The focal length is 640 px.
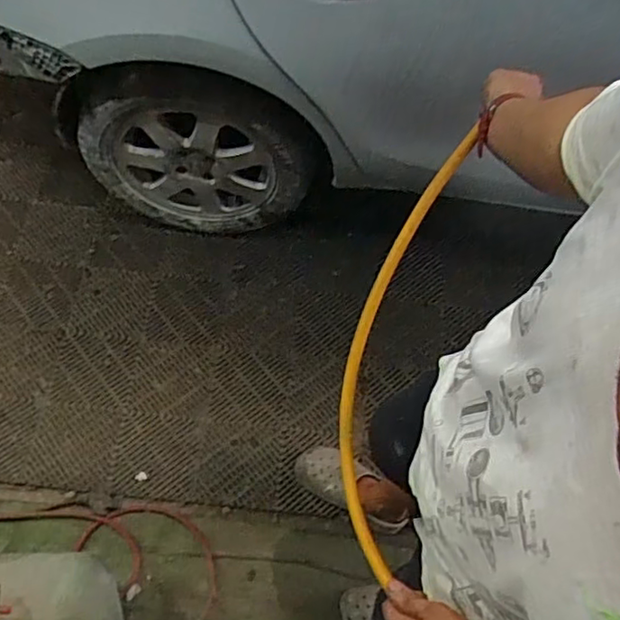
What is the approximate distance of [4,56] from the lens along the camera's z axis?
1.367 m

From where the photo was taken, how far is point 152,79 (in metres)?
1.346

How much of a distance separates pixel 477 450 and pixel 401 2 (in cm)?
96.6

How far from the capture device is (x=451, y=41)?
1250 mm

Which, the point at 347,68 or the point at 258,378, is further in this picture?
the point at 258,378

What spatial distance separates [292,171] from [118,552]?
99.7cm

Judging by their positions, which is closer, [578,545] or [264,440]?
[578,545]

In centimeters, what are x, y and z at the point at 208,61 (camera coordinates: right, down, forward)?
(-20.6, -50.5, 129.4)

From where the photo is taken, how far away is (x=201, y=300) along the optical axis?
5.828 ft

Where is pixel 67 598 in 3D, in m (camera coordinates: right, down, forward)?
(-0.397, 0.472, 1.039)

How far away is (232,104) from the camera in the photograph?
1.428 metres

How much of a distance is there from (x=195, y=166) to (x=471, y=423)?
4.175 ft

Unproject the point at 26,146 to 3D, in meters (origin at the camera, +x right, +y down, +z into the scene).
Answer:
(-0.882, -0.509, 1.978)

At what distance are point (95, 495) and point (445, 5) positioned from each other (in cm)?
130.1

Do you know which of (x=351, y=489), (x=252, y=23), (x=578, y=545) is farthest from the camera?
(x=252, y=23)

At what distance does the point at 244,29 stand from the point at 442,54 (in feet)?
1.305

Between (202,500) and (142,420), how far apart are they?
0.850 feet

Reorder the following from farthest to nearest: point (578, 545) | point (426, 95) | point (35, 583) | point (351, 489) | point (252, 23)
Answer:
point (426, 95)
point (252, 23)
point (35, 583)
point (351, 489)
point (578, 545)

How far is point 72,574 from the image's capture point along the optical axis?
3.555ft

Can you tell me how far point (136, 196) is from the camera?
1.711 metres

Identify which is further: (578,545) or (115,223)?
(115,223)

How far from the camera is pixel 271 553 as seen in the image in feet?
4.824

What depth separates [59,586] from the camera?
1052mm
